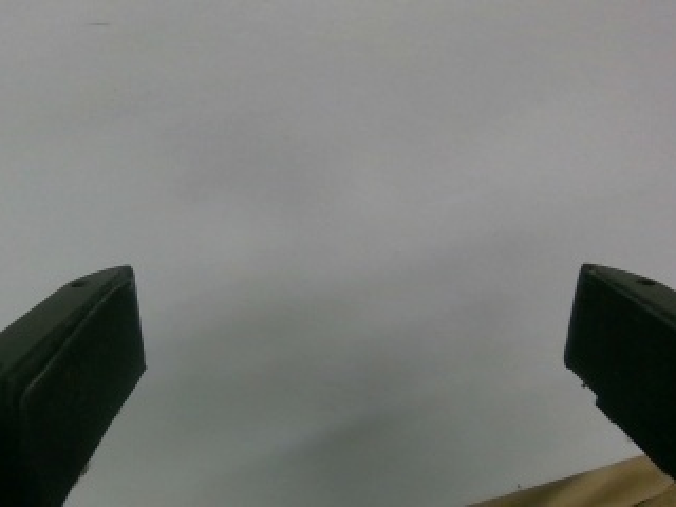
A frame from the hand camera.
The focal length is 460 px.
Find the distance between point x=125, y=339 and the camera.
That's 8.4 cm.
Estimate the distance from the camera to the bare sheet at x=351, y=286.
That's 16.3 cm.
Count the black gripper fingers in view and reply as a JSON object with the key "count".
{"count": 2}
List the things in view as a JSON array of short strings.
["left gripper finger", "right gripper finger", "plain pale grey surface", "tan material"]
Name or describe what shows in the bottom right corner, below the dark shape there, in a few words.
a strip of tan or brown material
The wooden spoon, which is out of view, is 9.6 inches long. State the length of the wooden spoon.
The wooden spoon is 9.6 inches long.
